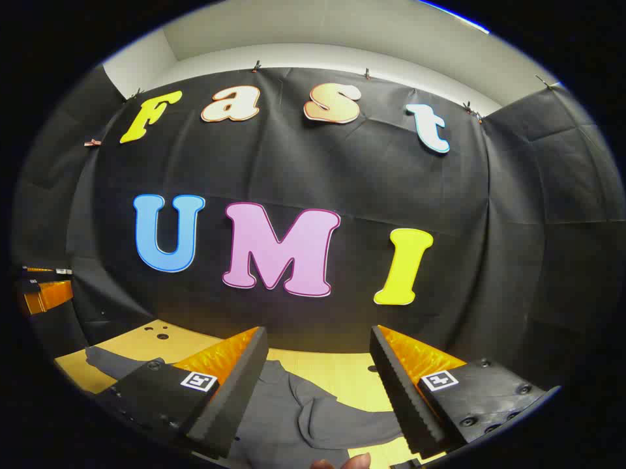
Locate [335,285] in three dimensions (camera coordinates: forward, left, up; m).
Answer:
(0.651, -0.072, -0.187)

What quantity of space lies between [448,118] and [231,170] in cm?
98.0

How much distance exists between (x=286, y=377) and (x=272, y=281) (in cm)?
36.8

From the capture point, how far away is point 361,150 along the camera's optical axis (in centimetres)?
65.0

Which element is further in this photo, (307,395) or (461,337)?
(461,337)

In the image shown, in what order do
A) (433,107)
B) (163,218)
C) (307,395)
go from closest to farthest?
(307,395) < (163,218) < (433,107)

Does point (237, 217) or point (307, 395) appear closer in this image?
point (307, 395)

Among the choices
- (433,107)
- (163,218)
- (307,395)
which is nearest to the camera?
(307,395)

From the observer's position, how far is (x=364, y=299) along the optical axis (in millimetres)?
660

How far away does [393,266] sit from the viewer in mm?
648

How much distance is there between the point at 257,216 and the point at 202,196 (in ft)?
0.73

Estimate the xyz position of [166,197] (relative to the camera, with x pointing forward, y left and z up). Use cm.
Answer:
(59.9, 51.8, 15.5)

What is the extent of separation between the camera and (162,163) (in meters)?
0.58

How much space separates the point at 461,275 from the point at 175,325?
1.26 meters

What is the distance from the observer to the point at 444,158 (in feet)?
2.19

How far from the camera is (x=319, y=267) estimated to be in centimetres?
63.7

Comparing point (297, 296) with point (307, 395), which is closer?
point (307, 395)

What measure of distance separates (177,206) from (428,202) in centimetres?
88.1

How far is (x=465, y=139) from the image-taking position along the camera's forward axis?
0.68m

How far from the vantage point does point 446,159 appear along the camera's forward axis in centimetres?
66.7

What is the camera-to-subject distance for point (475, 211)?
66.9cm

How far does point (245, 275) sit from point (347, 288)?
33.6 centimetres

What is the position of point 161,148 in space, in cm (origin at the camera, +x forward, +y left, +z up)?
(57.5, 57.6, 37.5)
